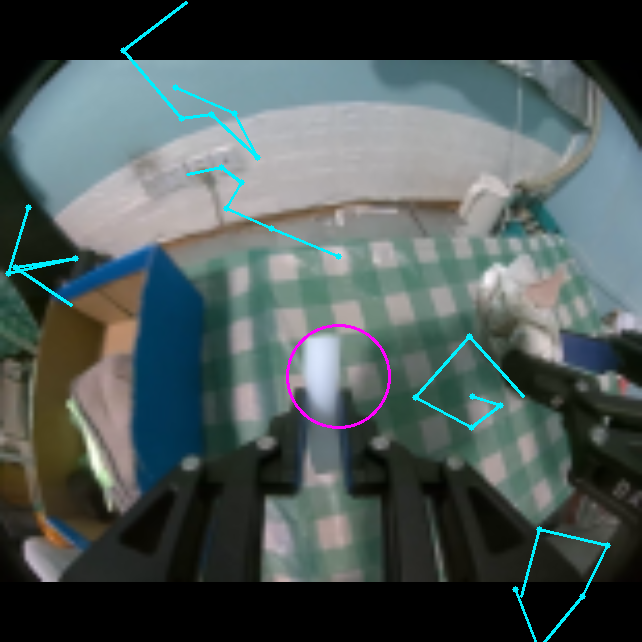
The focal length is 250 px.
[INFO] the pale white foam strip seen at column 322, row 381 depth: 12 centimeters
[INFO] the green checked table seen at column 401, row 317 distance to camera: 26 centimeters
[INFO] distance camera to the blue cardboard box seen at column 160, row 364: 17 centimeters
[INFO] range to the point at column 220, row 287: 28 centimeters
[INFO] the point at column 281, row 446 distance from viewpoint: 8 centimeters
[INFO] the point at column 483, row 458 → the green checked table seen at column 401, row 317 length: 19 centimeters
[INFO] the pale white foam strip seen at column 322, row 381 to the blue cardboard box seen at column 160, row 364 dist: 14 centimeters
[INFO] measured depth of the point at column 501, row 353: 9 centimeters
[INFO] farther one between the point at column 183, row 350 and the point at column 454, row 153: The point at column 454, row 153
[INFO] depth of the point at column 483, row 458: 20 centimeters
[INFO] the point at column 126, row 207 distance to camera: 59 centimeters
